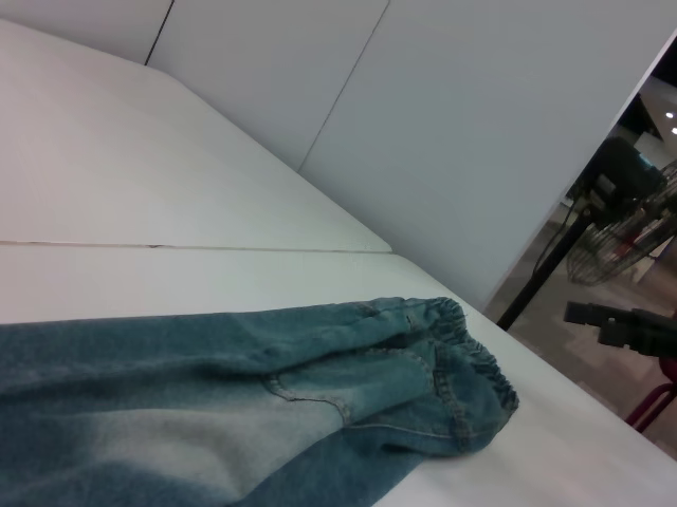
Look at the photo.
Could you estimate how far the shorts at column 318, row 392 is from the camera?
=> 0.409 m
Is it the case that point column 501, row 152 lies farther from the camera than the gathered waist at column 471, row 364? Yes or no?
=> Yes
Please tell me the depth of point column 104, row 313 as seen from the camera.
=> 0.434 m
Point column 308, row 90: how much farther than point column 285, row 457?
=> 0.720 m
How far back from the lens is point column 277, row 221?
=> 0.789 m
Distance of point column 53, row 399 from the lens?
=> 0.334 m
I want to know how far point column 358, row 137 is from the camera.
=> 1.023 m
